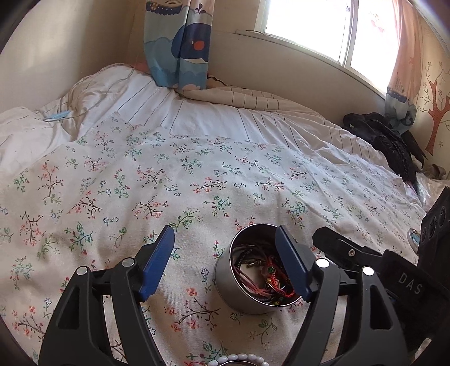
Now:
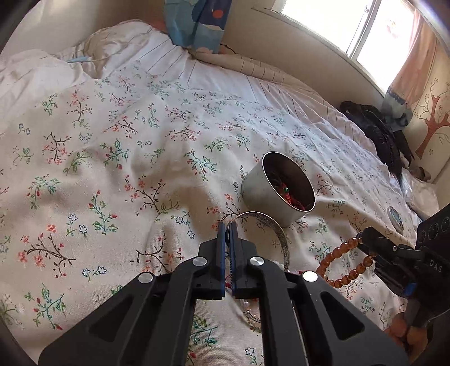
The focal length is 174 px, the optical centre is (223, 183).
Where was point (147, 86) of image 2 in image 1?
[126, 141]
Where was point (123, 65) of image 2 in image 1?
[100, 119]
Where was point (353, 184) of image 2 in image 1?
[367, 221]
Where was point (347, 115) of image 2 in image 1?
[351, 130]
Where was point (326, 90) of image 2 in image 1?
[326, 107]
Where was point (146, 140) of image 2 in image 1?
[113, 216]
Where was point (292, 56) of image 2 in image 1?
[284, 77]
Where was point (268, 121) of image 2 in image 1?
[259, 164]
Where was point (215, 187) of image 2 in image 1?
[174, 281]
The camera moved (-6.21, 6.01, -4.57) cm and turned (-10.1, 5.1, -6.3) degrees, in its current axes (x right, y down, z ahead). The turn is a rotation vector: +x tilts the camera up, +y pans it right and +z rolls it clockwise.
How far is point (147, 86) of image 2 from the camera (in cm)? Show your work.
Match in image 1: (126, 141)
Lens distortion: too large to triangulate
Depth by eye ~ 39.0 cm
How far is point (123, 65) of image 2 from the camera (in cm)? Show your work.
Match in image 1: (100, 119)
Lens distortion: too large to triangulate
Depth by eye ~ 34.3 cm
